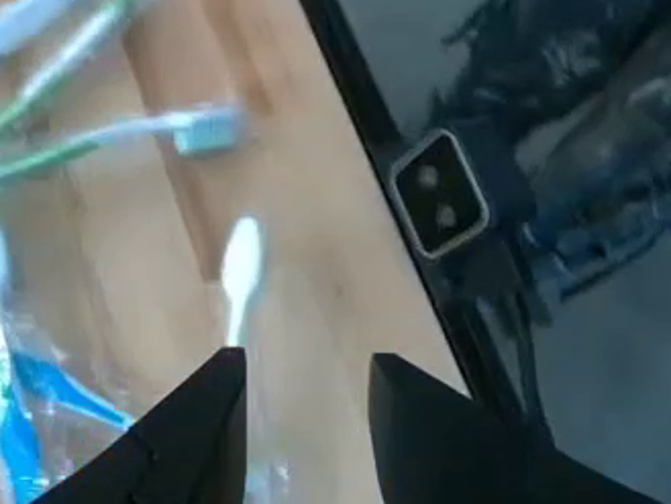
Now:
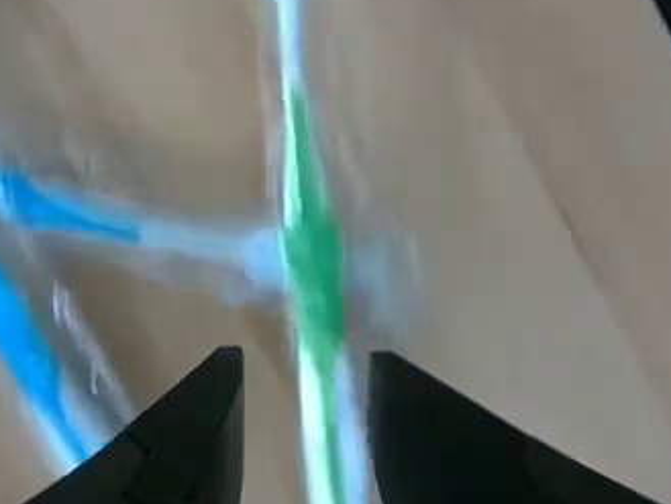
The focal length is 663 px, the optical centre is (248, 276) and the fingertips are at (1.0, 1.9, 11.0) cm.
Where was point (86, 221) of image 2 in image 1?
[92, 404]
